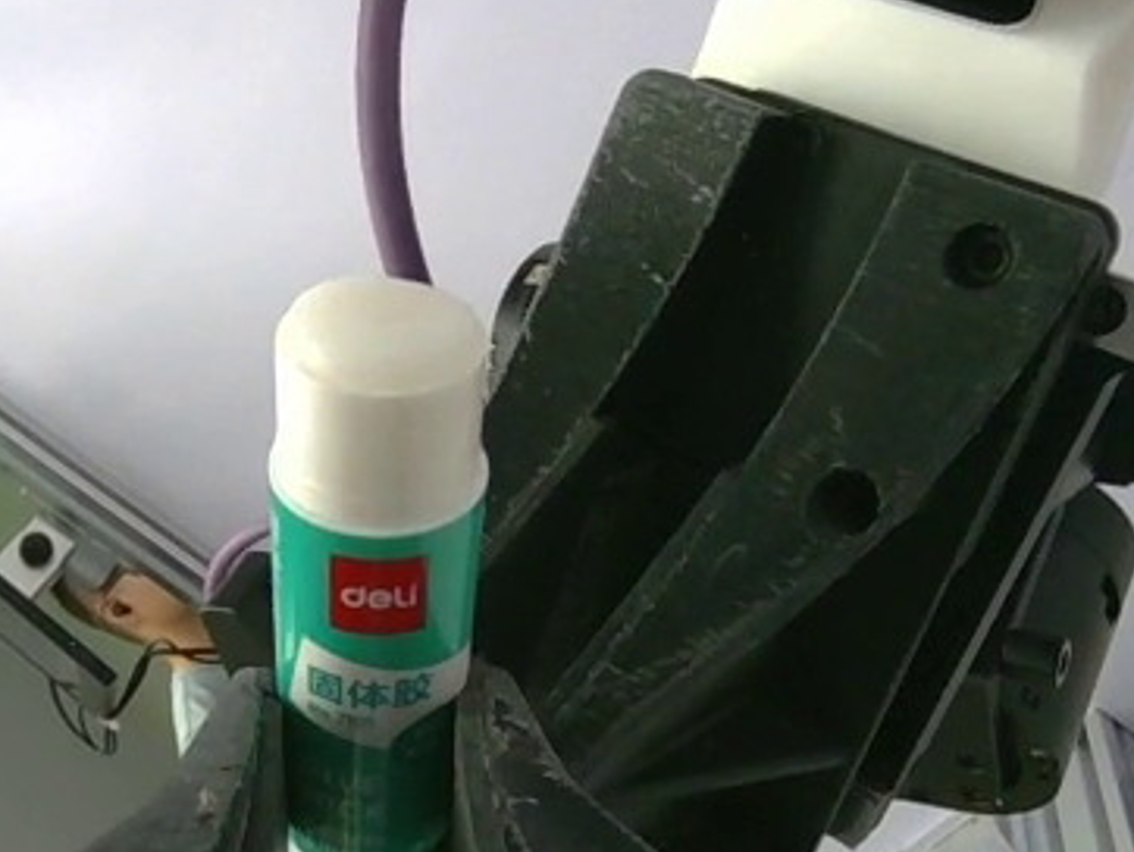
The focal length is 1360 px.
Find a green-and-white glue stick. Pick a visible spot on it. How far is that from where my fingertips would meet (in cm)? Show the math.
Where the fingertips would meet: at (372, 690), depth: about 14.9 cm
Green-and-white glue stick: at (380, 342), depth: about 10.9 cm
Ahead = object depth - fingertip depth = 10.9 - 14.9 = -4.0 cm
Right of the fingertips: about 0.1 cm
Down from the fingertips: about -3.3 cm
Straight-line distance = sqrt(ahead^2 + right^2 + down^2) = sqrt((-4.0)^2 + 0.1^2 + (-3.3)^2) = 5.2 cm
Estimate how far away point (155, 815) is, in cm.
9.8
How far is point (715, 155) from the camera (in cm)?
17.5
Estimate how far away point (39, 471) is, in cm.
90.3
